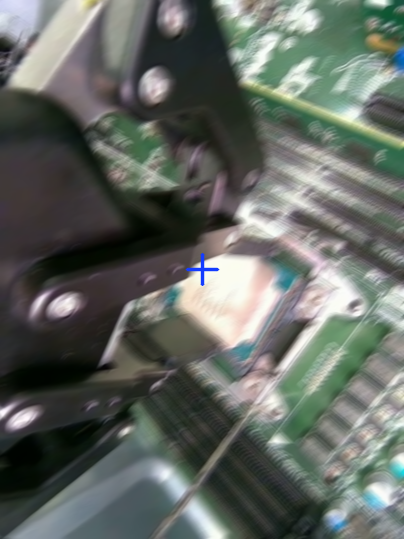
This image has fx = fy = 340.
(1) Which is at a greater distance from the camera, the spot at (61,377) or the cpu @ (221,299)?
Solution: the cpu @ (221,299)
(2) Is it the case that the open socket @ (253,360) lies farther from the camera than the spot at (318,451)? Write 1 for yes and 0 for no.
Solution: 1
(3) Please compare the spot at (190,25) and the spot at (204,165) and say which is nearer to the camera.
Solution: the spot at (190,25)
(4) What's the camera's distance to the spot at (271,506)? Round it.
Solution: about 5 inches
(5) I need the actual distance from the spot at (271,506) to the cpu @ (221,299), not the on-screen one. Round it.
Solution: about 4 inches
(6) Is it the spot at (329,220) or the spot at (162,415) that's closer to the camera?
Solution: the spot at (329,220)
